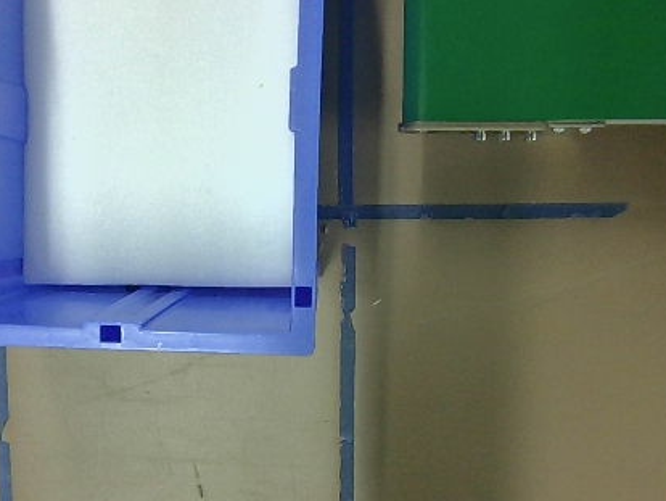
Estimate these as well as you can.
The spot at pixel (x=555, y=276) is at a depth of twenty inches.
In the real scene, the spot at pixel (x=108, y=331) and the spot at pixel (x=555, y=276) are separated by twelve inches, point to point.
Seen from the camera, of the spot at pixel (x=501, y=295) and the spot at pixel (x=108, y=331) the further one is the spot at pixel (x=501, y=295).
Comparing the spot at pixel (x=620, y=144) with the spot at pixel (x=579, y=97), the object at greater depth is the spot at pixel (x=620, y=144).
